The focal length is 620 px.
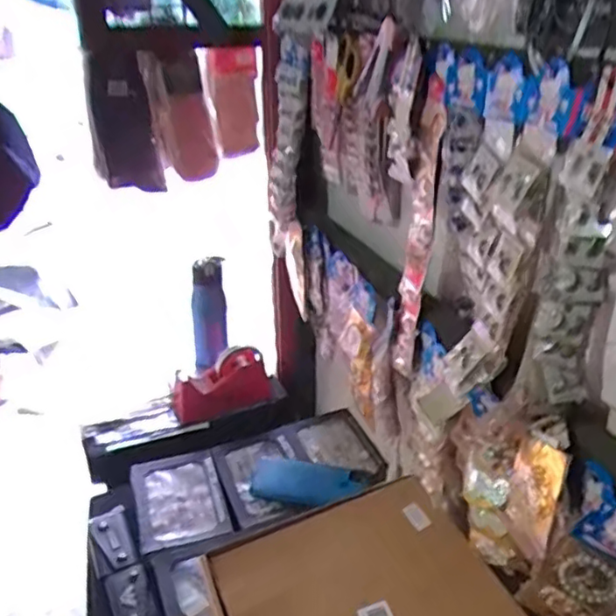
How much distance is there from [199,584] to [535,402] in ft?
1.61

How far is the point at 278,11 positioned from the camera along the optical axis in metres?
0.81

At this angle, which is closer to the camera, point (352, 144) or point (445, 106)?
point (445, 106)

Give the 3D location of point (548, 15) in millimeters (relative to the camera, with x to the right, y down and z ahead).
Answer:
(172, -209, 446)

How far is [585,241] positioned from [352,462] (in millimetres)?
601

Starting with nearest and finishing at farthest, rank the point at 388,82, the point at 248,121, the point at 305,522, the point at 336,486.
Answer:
the point at 388,82
the point at 305,522
the point at 336,486
the point at 248,121

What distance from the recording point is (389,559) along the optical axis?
649 mm

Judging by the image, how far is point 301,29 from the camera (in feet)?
2.60

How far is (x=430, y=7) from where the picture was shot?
59.9 centimetres

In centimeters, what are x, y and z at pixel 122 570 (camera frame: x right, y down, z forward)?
(-23.0, 32.5, 77.1)

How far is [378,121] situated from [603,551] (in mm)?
442

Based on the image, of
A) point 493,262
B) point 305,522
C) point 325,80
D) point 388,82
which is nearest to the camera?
point 493,262

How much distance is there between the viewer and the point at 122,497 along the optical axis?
2.932 feet

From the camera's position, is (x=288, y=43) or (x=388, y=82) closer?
(x=388, y=82)

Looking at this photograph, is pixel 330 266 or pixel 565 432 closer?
pixel 565 432

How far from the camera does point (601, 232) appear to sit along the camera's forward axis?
0.41 m

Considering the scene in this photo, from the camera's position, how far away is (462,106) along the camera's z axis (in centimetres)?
51.4

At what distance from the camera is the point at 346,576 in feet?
2.07

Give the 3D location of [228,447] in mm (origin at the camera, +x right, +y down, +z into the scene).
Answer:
(-123, 216, 967)

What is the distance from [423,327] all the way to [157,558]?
446mm

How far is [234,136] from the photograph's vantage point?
112.8cm

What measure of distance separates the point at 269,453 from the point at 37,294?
152.6 cm

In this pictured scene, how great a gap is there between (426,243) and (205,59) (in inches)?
25.03
